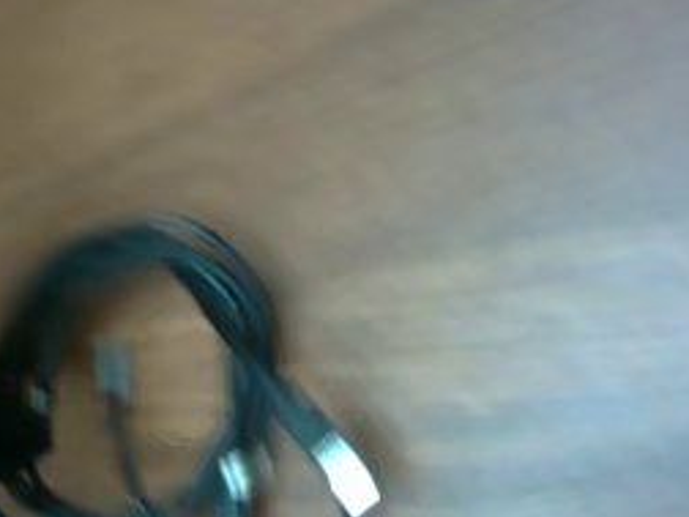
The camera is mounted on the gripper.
1. Report the depth value at the surface at (154, 403). Reply in plain English.
About 39.2 centimeters from the camera.
2. Report the depth value at the surface at (6, 173). Reply in plain English.
Maybe 44.9 centimeters.
3. What's the 3D distance the surface at (493, 488) to the surface at (135, 88)? Reply in plain English.
Around 24.5 centimeters, point to point.
4. How far from the camera would you say the surface at (66, 436) is? Reply in plain English.
Somewhere near 40.5 centimeters.
5. Range to the surface at (534, 408)? Reply in plain English.
Depth: 33.8 centimeters.
